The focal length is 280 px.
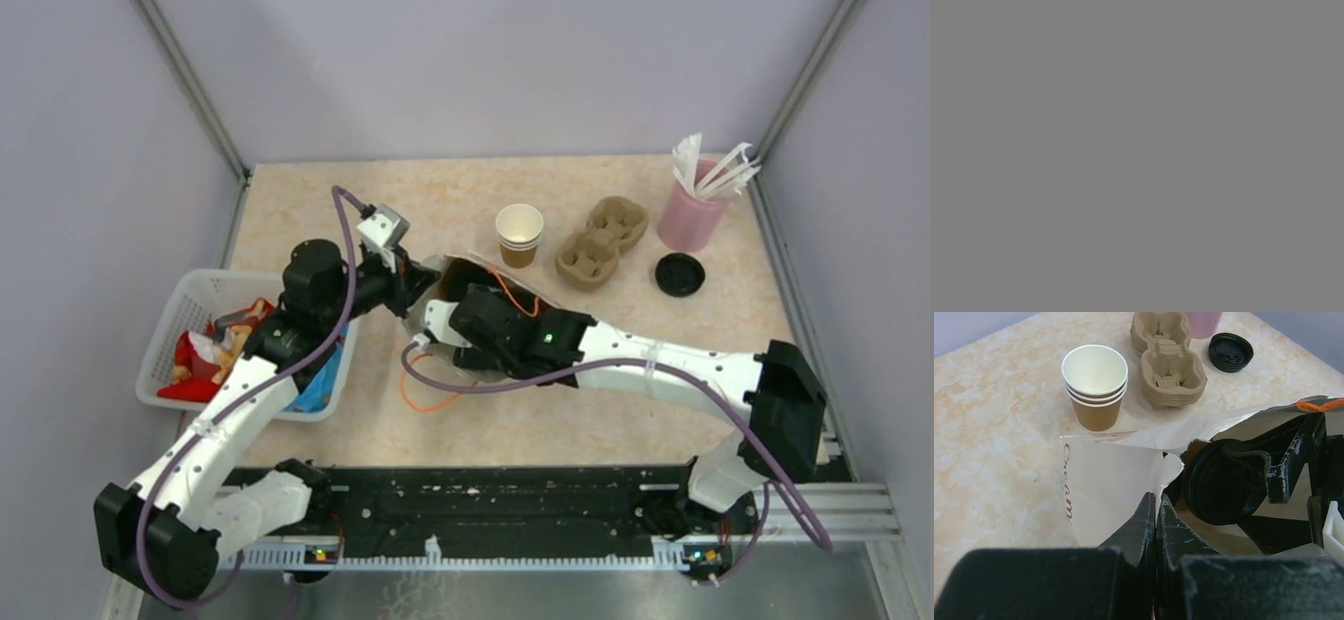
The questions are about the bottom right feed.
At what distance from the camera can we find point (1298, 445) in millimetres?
160

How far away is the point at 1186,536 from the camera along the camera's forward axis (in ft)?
0.290

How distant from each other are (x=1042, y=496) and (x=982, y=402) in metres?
0.203

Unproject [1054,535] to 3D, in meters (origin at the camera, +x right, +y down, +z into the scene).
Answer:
(-0.115, 0.095, 0.387)

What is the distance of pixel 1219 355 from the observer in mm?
561

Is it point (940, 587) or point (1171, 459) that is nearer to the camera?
point (1171, 459)

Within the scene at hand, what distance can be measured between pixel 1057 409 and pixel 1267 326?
21.52 inches

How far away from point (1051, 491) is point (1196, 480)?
9.37 inches

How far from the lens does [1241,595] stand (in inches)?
1.15

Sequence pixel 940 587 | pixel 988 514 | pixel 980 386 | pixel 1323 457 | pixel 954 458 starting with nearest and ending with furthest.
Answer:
pixel 1323 457 → pixel 940 587 → pixel 988 514 → pixel 954 458 → pixel 980 386

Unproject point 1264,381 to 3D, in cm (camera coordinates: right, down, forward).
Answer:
(26.5, -17.8, 56.8)

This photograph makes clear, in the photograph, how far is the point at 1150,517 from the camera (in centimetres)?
10.9

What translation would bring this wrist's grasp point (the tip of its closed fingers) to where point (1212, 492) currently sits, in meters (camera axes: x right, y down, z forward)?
(0.062, 0.006, 0.115)

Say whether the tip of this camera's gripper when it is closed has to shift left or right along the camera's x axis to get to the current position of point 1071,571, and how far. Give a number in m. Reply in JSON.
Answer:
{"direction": "left", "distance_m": 0.017}

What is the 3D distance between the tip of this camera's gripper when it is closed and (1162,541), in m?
0.065

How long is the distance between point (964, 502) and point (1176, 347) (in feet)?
1.339

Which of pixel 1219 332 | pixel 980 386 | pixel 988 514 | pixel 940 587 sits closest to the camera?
pixel 940 587

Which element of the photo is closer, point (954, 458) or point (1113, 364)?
point (1113, 364)

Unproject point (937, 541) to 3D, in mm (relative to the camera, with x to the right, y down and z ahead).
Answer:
(-259, 97, 370)

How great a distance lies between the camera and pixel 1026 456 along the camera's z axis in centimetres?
43.7

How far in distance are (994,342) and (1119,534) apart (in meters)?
0.577

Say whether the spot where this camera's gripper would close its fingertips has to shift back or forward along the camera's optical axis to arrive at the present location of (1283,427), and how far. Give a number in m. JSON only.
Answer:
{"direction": "forward", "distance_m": 0.059}

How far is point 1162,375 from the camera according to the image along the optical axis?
49.8 centimetres

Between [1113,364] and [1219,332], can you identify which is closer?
[1113,364]

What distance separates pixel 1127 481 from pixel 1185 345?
1.311 feet

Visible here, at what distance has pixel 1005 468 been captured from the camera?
424mm

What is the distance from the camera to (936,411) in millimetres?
457
